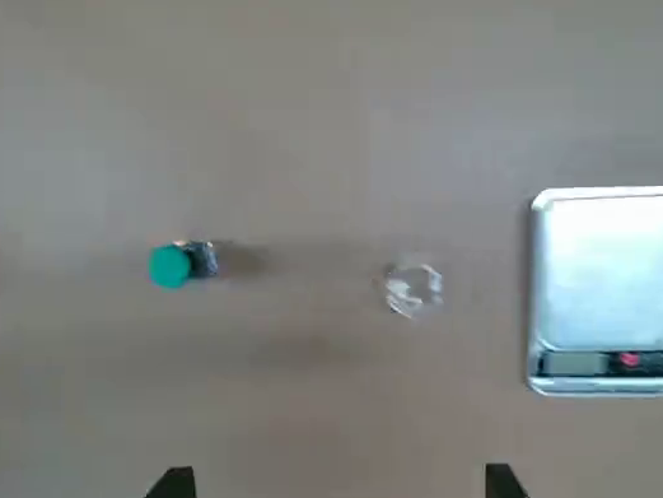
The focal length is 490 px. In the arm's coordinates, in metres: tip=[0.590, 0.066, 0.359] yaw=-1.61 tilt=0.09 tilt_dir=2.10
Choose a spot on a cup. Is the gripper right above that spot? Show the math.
Cup: pixel (411, 289)
Where the gripper would land: (392, 291)
Gap right in the image ≈ 0.020 m
Gap up in the image ≈ 0.001 m
Image right, in the arm's axes = (cos(yaw), sin(yaw)) = (cos(-1.61), sin(-1.61)) = (-0.039, -0.999)
Image up, in the arm's axes = (-sin(yaw), cos(yaw)) = (0.999, -0.039)
Move = gap right × image right + gap up × image up = 0.020 × (-0.039, -0.999) + 0.001 × (0.999, -0.039) = (0.000, -0.020) m
Target = tip + move = (0.590, 0.066) + (0.000, -0.020) = (0.590, 0.046) m
Length of the move = √(0.000² + (-0.020)²) = 0.02000 m
Lined up (within 0.02 m)? 0.02000 ≥ 0.02, so no
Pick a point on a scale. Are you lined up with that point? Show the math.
Scale: pixel (615, 289)
Where the gripper would land: (392, 291)
Gap right in the image ≈ 0.210 m
Gap up in the image ≈ 0.005 m
Image right, in the arm's axes = (cos(yaw), sin(yaw)) = (cos(-1.61), sin(-1.61)) = (-0.039, -0.999)
Image up, in the arm's axes = (-sin(yaw), cos(yaw)) = (0.999, -0.039)
Move = gap right × image right + gap up × image up = 0.210 × (-0.039, -0.999) + 0.005 × (0.999, -0.039) = (-0.003, -0.210) m
Target = tip + move = (0.590, 0.066) + (-0.003, -0.210) = (0.587, -0.144) m
Length of the move = √((-0.003)² + (-0.210)²) = 0.210 m
Lined up (within 0.02 m)? 0.210 ≥ 0.02, so no
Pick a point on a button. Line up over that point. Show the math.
Button: pixel (176, 266)
Where the gripper would land: (392, 291)
Gap right in the image ≈ -0.187 m
Gap up in the image ≈ 0.034 m
Image right, in the arm's axes = (cos(yaw), sin(yaw)) = (cos(-1.61), sin(-1.61)) = (-0.039, -0.999)
Image up, in the arm's axes = (-sin(yaw), cos(yaw)) = (0.999, -0.039)
Move = gap right × image right + gap up × image up = -0.187 × (-0.039, -0.999) + 0.034 × (0.999, -0.039) = (0.041, 0.185) m
Target = tip + move = (0.590, 0.066) + (0.041, 0.185) = (0.631, 0.251) m
Length of the move = √(0.041² + 0.185²) = 0.189 m
Lined up before moving (within 0.02 m)? 0.189 ≥ 0.02, so no
